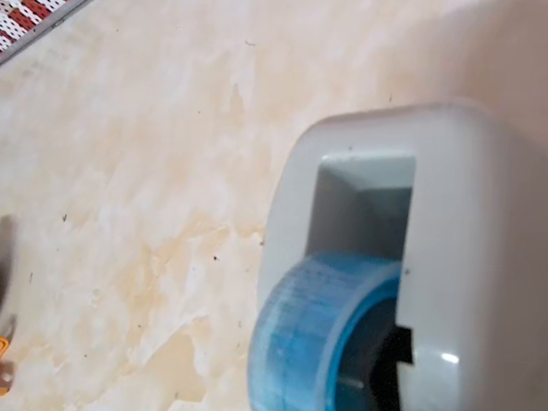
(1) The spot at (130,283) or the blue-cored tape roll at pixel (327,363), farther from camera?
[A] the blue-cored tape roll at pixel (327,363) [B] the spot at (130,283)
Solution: [B] the spot at (130,283)
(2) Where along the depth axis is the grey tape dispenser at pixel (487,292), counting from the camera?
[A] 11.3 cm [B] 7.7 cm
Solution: [B] 7.7 cm
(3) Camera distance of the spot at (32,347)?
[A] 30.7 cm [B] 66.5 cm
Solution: [A] 30.7 cm
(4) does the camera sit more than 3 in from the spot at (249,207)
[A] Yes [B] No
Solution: [A] Yes
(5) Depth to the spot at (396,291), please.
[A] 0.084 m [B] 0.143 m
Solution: [A] 0.084 m
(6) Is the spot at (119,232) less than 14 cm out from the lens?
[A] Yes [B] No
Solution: [B] No
